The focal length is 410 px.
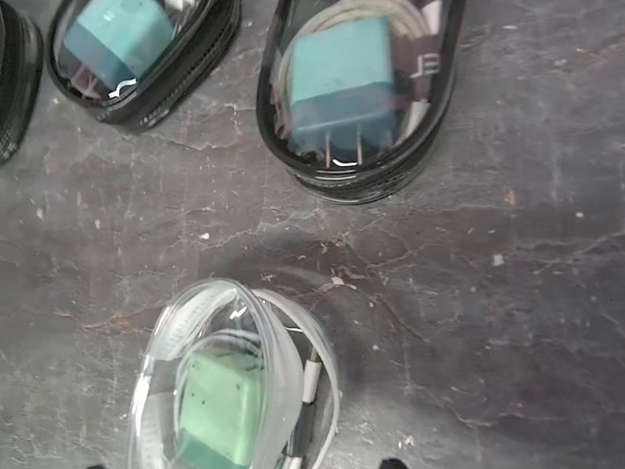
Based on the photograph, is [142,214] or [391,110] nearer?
[391,110]

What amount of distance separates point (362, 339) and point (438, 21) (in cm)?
12.5

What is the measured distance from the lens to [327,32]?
186 millimetres

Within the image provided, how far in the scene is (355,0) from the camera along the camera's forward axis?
18.9cm

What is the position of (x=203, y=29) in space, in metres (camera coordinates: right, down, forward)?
(-0.055, -0.094, 0.203)

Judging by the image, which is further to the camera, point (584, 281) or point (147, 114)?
point (147, 114)

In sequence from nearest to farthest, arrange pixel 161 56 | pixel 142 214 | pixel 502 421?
1. pixel 502 421
2. pixel 161 56
3. pixel 142 214

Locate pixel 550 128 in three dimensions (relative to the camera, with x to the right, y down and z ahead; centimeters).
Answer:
(9.3, -3.9, 19.1)

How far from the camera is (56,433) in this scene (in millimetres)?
211

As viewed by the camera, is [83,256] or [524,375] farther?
[83,256]

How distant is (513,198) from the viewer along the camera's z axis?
0.620 ft

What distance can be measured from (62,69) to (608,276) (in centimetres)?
26.1

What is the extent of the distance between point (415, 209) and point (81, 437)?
0.210 metres

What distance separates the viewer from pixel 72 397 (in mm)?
212

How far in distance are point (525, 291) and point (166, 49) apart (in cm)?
18.8

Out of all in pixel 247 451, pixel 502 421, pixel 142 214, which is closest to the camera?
pixel 247 451

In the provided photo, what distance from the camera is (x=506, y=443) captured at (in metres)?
0.174

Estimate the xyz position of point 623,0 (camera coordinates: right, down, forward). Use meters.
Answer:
(0.119, -0.085, 0.194)

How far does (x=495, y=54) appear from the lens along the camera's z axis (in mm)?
200

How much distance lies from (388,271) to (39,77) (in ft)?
0.818

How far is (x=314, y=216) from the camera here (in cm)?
20.3

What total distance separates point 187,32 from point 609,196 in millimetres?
189

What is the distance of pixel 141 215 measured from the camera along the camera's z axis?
0.728 feet
